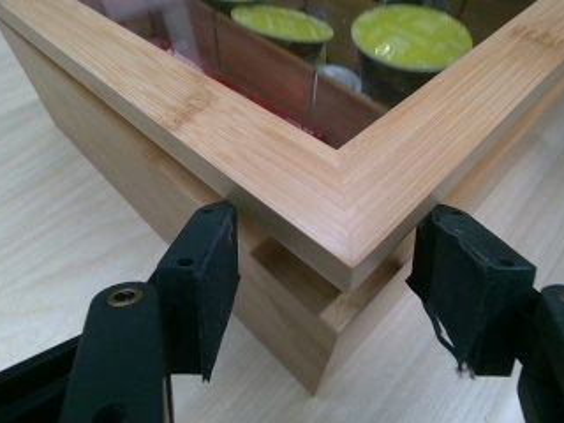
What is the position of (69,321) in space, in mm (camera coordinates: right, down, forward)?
(-95, 49, 174)

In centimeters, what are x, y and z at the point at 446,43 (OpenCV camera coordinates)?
(7.2, -7.4, 16.4)

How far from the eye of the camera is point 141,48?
128 mm

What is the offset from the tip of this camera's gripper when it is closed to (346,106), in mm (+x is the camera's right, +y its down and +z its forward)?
(13, -51, 45)

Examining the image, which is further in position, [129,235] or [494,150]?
[129,235]

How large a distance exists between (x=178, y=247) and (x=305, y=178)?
0.031 metres

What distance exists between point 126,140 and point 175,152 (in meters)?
0.044

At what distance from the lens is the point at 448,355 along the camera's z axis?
165mm

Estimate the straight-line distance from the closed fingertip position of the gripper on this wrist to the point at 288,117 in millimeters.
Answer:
95

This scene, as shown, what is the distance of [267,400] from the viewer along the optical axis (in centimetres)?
15.4

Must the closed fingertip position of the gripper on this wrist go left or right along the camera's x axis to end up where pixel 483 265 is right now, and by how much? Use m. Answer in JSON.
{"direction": "right", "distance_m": 0.024}

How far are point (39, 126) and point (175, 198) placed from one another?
17.9cm

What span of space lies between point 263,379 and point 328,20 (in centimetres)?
19.5

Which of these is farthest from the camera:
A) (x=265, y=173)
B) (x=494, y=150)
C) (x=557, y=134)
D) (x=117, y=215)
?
(x=557, y=134)

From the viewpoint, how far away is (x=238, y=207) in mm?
95

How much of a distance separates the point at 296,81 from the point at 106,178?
0.402 feet

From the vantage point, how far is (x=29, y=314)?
175 mm

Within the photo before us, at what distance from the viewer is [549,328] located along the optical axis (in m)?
0.061

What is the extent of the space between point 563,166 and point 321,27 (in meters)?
0.173

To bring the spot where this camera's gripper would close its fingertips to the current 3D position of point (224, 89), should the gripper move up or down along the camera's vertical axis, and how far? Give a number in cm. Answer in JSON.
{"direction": "up", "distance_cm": 4.2}

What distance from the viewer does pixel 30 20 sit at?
150mm

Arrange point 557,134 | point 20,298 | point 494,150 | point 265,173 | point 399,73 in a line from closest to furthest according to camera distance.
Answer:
point 265,173 → point 494,150 → point 399,73 → point 20,298 → point 557,134

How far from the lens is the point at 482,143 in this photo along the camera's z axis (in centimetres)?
9.3

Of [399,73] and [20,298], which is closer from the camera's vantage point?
[399,73]

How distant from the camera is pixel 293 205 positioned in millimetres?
83

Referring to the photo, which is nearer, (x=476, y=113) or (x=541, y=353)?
(x=541, y=353)

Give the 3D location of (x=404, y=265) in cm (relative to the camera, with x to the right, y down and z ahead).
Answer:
(3.2, 1.4, 9.8)
